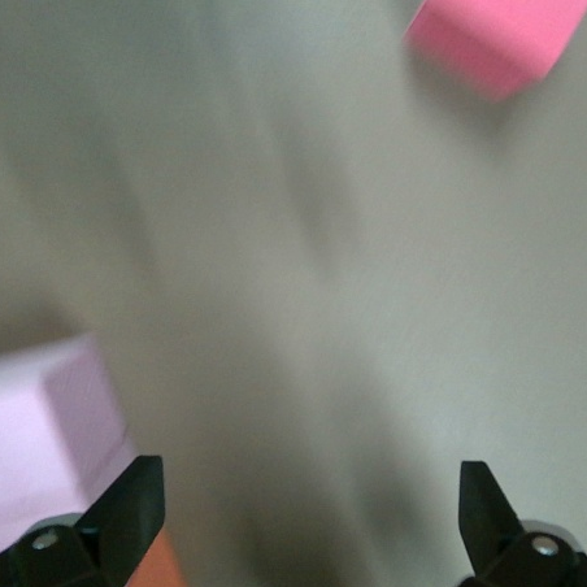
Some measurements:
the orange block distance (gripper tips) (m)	0.193
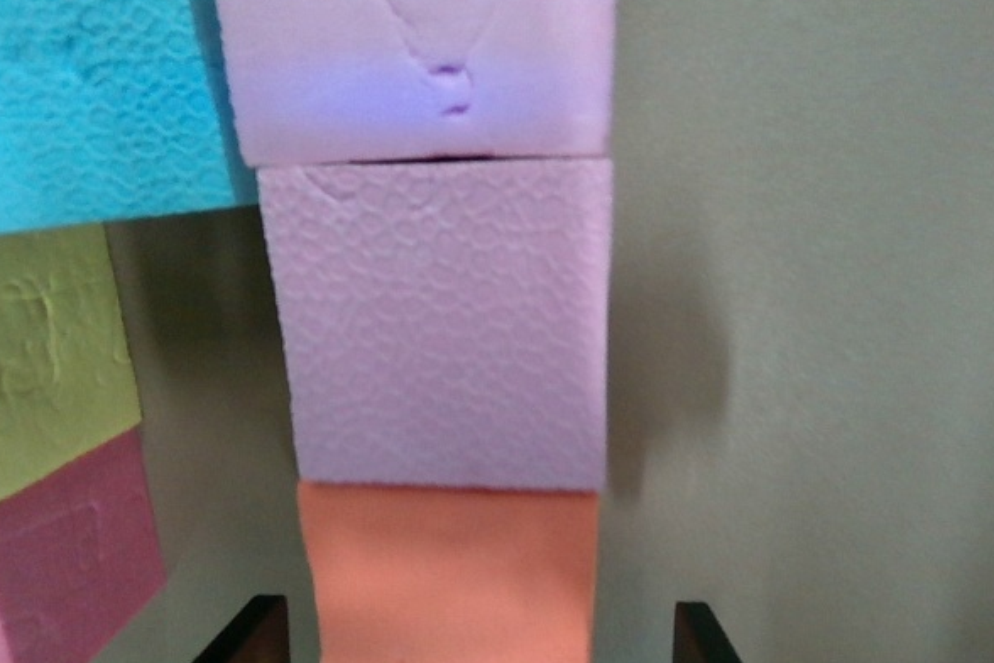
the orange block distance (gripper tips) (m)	0.036
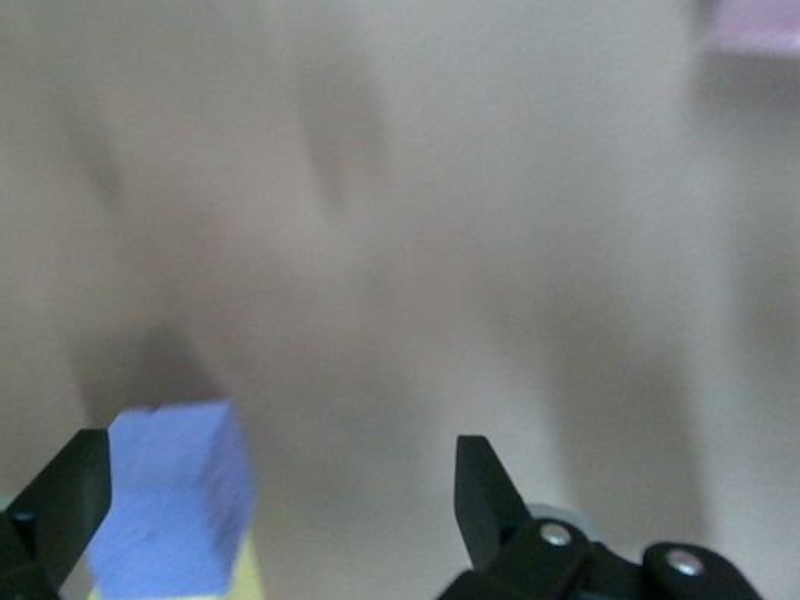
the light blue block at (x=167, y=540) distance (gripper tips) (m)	0.106
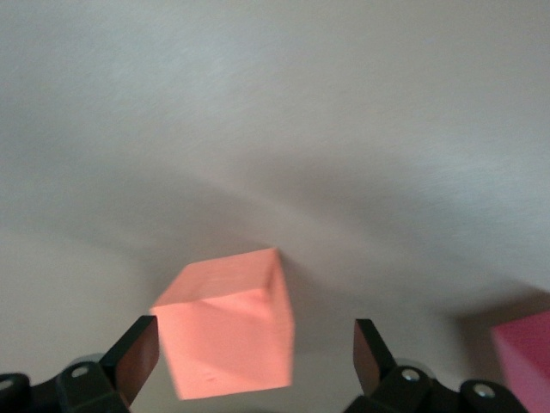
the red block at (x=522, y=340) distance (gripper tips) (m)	0.175
